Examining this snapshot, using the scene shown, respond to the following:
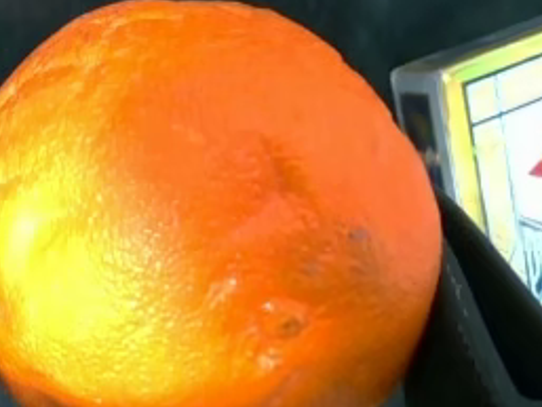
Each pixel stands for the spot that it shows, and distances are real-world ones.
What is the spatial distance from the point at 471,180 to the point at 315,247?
0.096m

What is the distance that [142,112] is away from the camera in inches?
3.09

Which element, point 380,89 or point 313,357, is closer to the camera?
point 313,357

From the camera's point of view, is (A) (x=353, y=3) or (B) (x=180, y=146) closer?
(B) (x=180, y=146)

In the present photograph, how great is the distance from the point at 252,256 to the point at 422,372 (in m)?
0.037

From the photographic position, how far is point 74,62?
84 millimetres

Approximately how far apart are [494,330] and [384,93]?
8.6 cm

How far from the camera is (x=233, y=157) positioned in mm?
79

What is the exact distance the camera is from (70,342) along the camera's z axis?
3.04 inches

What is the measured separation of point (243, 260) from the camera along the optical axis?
78 mm

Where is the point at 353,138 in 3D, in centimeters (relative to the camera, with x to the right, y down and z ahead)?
(1.0, -0.8, 8.8)

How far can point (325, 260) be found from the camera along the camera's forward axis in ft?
0.270

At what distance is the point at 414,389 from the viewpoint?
0.346 feet

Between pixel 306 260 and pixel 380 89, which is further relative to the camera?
pixel 380 89

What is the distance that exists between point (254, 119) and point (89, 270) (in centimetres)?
2.6

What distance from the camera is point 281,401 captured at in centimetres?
8.4

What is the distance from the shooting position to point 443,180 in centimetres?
16.9

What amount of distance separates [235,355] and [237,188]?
0.019m

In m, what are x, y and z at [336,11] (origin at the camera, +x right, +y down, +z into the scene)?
(0.014, -0.043, 0.161)

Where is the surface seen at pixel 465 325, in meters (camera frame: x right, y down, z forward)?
(0.024, 0.016, 0.093)
